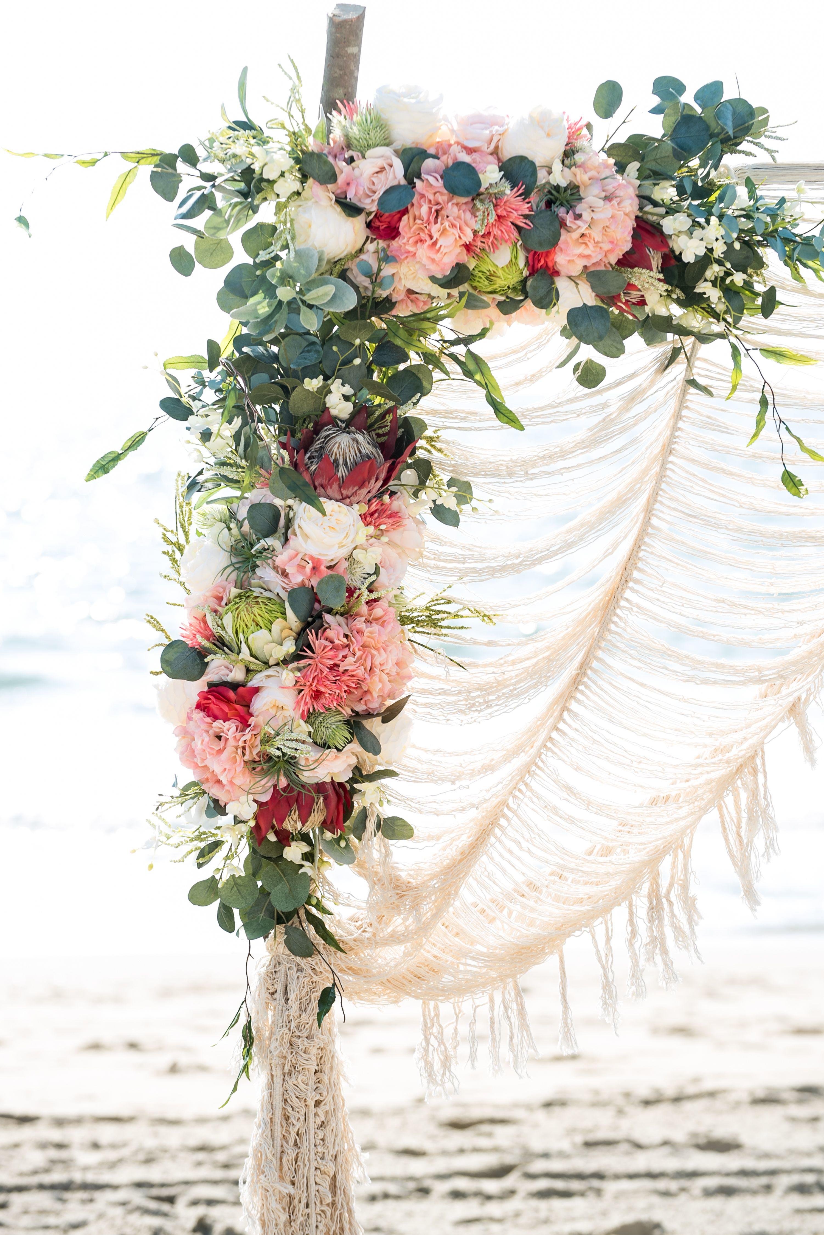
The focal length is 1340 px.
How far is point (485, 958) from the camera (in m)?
1.898
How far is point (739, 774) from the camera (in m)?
1.950
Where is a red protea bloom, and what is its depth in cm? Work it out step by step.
Location: (336, 465)
Endpoints: (290, 462), (405, 461)
Size in the image = √((405 - 290)² + (462 - 461)²) = 115 px
Real size ≈ 13.2 cm
Depth = focal length · real size / size in the image = 1340 · 13.2 / 115 = 153.8 cm
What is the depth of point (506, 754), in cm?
185.9
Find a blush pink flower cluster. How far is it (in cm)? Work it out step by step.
Location: (596, 218)
Endpoints: (582, 272), (609, 158)
Size in the image = √((609 - 582)² + (272 - 158)²) = 117 px
Real size ≈ 13.1 cm
Depth = focal length · real size / size in the image = 1340 · 13.1 / 117 = 150.0 cm
